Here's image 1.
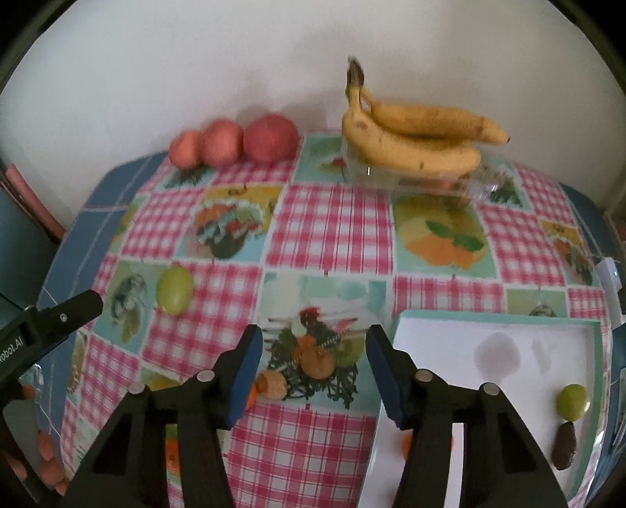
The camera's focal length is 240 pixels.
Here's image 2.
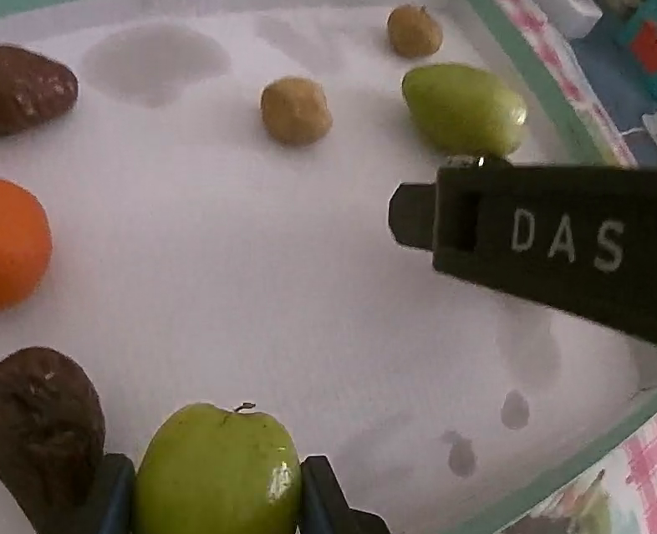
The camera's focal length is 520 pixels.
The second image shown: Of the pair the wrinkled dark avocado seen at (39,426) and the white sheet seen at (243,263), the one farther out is the white sheet.
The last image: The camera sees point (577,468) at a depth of 149 mm.
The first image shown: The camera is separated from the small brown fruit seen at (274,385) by 161 mm.
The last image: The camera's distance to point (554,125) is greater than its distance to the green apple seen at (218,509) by 142 mm.
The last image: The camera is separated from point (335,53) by 217 mm.
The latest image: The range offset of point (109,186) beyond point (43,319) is 24 mm.
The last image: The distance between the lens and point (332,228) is 177 mm.
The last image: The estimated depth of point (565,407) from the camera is 186 mm.
